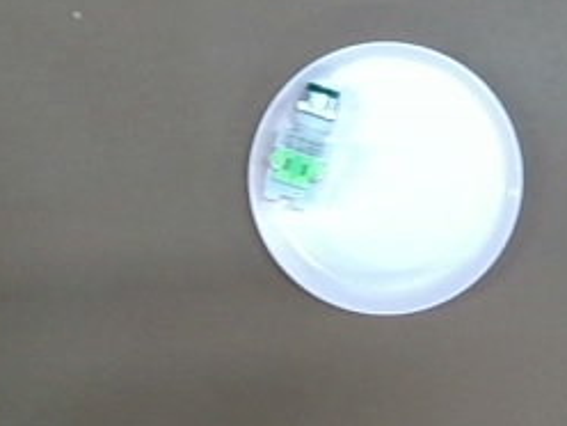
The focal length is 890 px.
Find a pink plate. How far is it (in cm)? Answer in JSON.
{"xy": [437, 241], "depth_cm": 61.7}
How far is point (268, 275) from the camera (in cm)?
62.5
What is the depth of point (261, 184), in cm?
60.4
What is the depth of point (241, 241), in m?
0.62
